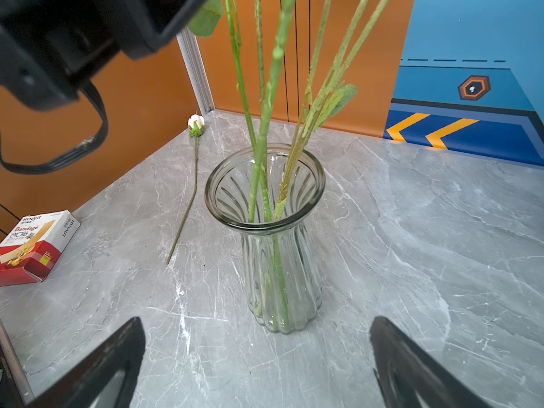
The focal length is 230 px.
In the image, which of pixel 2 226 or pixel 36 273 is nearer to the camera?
pixel 36 273

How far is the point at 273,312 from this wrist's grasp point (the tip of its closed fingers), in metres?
0.195

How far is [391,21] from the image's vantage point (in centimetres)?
45.5

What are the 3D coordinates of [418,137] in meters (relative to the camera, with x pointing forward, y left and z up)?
(0.566, -0.346, 0.150)

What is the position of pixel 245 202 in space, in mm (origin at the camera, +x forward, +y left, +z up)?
(225, 27, 1)

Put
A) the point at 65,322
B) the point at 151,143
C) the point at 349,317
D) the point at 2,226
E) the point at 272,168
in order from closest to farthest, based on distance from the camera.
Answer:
the point at 272,168, the point at 349,317, the point at 65,322, the point at 2,226, the point at 151,143

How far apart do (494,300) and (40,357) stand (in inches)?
24.81

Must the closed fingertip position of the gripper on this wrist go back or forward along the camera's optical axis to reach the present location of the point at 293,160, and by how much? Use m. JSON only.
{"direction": "forward", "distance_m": 0.100}

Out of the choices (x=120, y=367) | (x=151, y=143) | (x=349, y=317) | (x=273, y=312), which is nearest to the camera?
(x=120, y=367)

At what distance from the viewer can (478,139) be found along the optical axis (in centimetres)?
50.9

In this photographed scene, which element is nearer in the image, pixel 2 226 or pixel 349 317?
pixel 349 317

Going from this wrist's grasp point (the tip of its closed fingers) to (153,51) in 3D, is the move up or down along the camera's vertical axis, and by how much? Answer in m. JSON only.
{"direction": "up", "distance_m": 0.094}

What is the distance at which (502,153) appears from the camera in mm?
503

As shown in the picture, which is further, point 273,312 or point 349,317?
point 349,317

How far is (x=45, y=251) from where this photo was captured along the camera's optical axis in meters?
0.415

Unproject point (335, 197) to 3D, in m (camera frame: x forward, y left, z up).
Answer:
(0.463, -0.123, 0.013)

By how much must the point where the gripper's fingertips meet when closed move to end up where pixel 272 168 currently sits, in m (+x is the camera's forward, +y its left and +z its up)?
(0.124, -0.007, 0.080)

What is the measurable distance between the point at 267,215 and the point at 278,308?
110 mm

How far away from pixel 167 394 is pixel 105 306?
17.7cm

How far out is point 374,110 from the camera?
1.893ft

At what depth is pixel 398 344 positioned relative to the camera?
8.1 cm

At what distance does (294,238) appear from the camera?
21.2 cm

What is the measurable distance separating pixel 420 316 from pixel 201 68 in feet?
2.788

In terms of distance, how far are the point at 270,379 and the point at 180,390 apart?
0.368 ft

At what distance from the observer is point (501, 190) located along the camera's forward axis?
1.409ft

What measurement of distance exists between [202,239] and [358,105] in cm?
48.6

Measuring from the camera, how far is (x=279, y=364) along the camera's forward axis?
0.290m
